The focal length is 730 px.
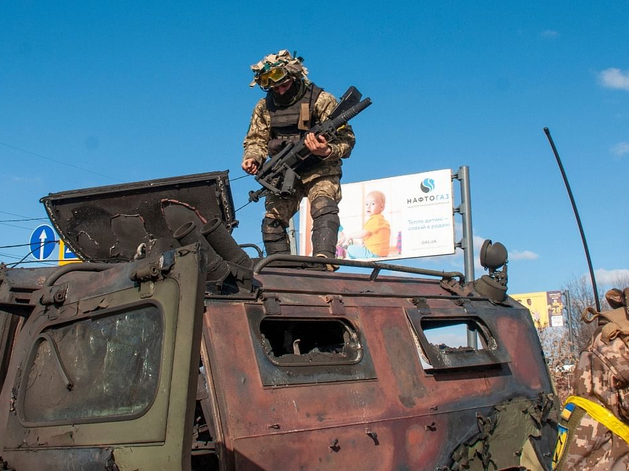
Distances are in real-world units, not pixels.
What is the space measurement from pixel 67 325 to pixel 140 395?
85 cm

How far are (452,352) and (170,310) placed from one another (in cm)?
229

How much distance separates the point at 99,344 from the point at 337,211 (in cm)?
323

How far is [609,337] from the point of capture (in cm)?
218

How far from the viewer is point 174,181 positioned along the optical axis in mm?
5394

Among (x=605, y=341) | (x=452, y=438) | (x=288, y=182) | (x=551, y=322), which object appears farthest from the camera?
(x=551, y=322)

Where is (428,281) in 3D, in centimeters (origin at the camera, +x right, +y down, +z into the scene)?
(88, 36, 559)

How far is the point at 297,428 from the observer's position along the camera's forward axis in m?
3.77

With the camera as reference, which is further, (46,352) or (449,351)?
(449,351)

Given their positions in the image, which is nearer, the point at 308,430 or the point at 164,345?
the point at 164,345

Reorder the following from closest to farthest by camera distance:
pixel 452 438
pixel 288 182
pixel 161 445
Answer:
1. pixel 161 445
2. pixel 452 438
3. pixel 288 182

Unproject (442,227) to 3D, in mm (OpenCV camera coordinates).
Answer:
(2563, -164, 14444)

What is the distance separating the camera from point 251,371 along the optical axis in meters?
3.79

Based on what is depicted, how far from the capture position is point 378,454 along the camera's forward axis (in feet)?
13.3

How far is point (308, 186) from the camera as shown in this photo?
669 cm

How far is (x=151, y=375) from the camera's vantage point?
3293mm

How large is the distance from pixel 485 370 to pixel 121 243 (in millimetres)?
2901

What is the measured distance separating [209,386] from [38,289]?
1421 mm

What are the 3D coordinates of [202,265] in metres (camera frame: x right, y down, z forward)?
(-0.49, 0.13, 3.20)

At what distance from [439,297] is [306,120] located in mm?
2225

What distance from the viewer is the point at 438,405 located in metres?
4.51

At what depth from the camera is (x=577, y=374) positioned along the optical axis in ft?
7.48

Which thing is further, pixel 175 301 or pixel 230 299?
pixel 230 299
